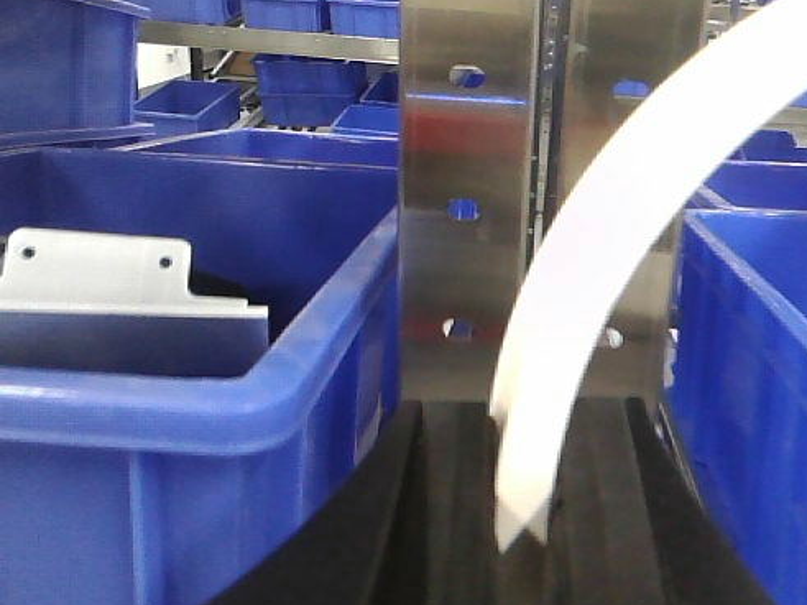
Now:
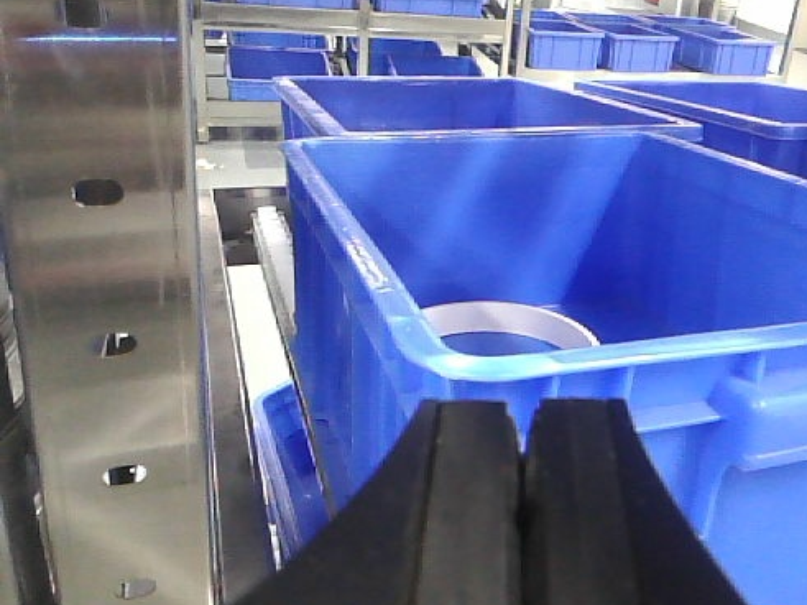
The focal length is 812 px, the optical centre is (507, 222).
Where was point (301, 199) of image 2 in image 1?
[697, 259]
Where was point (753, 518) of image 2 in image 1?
out of view
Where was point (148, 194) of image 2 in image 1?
hidden
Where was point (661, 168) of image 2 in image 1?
out of view
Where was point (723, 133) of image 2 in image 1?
out of view
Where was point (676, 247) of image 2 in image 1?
out of view
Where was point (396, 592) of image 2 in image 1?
on the gripper
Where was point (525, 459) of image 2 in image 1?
on the gripper
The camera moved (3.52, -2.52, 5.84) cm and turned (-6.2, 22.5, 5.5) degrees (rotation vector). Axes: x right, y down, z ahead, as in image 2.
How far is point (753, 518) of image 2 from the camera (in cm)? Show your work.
In image 1: out of view, so can't triangulate
Depth ≈ 33.8 cm
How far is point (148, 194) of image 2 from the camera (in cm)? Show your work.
In image 1: hidden, so can't triangulate
Depth ≈ 22.1 cm
